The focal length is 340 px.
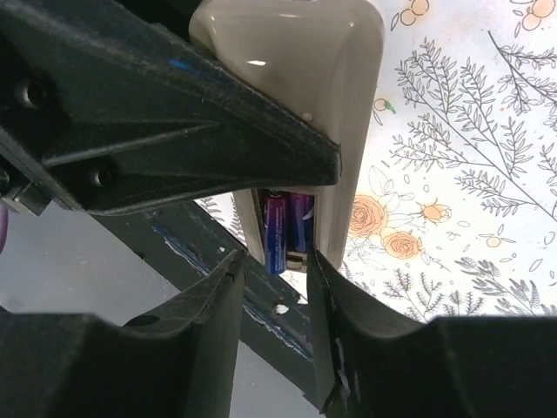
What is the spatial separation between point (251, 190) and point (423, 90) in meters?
0.152

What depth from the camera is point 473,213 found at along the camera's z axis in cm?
24.4

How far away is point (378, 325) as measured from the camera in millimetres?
70

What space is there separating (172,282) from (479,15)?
1.207ft

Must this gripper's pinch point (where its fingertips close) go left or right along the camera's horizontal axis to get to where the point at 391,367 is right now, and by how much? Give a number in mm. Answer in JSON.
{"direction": "right", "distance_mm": 16}

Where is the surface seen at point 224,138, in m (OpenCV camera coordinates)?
(-0.015, -0.020, 0.091)

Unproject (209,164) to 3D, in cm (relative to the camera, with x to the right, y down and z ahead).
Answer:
(-2.0, -1.4, 10.0)

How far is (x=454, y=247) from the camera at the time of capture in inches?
10.30

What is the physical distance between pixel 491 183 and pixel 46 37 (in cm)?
25.0

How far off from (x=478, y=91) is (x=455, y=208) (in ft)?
0.269

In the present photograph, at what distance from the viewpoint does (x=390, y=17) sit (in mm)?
200

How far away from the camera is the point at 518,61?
191 millimetres

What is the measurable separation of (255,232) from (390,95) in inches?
5.47

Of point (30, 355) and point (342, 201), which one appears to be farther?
point (342, 201)

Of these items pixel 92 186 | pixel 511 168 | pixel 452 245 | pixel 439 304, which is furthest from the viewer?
pixel 439 304

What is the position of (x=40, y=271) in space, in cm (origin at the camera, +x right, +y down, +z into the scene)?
(-34.4, 8.4, 48.8)

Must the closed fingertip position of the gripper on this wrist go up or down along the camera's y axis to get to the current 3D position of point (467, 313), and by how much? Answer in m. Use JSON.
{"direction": "down", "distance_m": 0.066}

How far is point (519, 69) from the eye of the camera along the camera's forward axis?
193 millimetres

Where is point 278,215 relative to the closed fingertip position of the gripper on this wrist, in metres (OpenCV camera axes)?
(0.001, -0.018, -0.015)

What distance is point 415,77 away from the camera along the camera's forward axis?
0.695 feet

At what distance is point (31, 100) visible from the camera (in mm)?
81

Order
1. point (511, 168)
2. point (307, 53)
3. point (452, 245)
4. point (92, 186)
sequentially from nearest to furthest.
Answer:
point (307, 53) → point (92, 186) → point (511, 168) → point (452, 245)

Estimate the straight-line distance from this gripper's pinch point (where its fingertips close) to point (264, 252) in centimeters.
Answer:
1.2

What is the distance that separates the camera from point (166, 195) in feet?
0.347

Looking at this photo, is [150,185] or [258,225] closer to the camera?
[150,185]

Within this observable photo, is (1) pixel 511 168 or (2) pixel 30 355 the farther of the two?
(1) pixel 511 168

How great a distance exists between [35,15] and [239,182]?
6.0 cm
